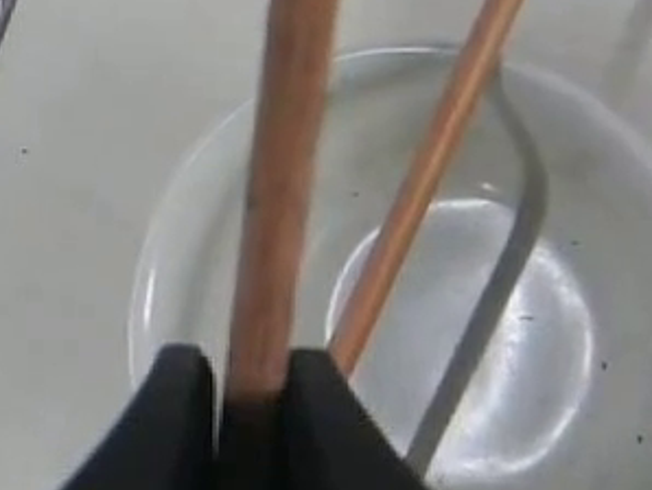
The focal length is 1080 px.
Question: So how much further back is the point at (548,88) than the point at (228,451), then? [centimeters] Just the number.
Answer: 12

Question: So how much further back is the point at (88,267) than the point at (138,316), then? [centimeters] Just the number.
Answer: 7

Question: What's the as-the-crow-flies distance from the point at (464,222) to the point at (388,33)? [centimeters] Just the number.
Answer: 6

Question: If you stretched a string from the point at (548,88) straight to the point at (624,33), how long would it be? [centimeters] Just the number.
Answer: 6

